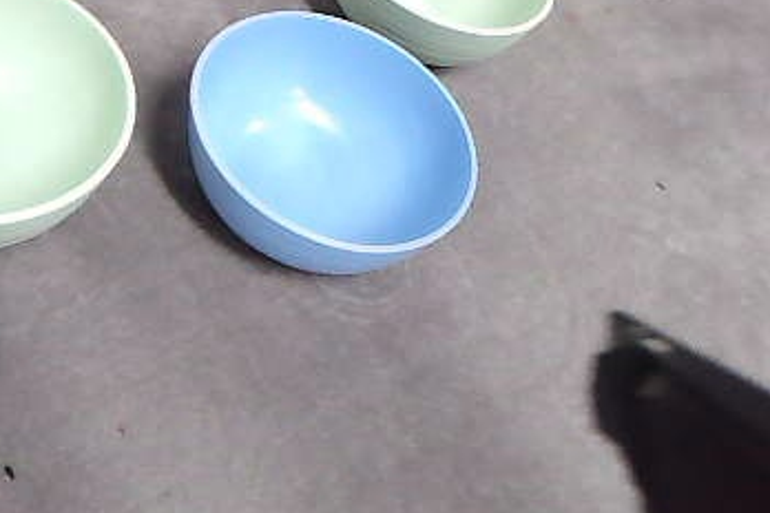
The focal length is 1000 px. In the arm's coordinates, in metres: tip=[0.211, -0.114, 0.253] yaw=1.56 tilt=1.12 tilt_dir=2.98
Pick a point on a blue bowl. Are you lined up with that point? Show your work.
Blue bowl: at (333, 147)
Going straight down, the gripper lands: below the picture
Error right in the picture ≈ 0.094 m
Error up in the picture ≈ 0.272 m
Picture right, in the arm's axes = (cos(yaw), sin(yaw)) = (cos(1.56), sin(1.56)) = (0.011, 1.000)
Picture up, in the arm's axes = (-sin(yaw), cos(yaw)) = (-1.000, 0.011)
Move = error right * picture right + error up * picture up = 0.094 * (0.011, 1.000) + 0.272 * (-1.000, 0.011) = (-0.271, 0.097) m
Goal = tip + move = (0.211, -0.114) + (-0.271, 0.097) = (-0.060, -0.017) m
Length of the move = sqrt((-0.271)^2 + 0.097^2) = 0.288 m
Lined up (within 0.02 m)? 0.288 >= 0.02, so no
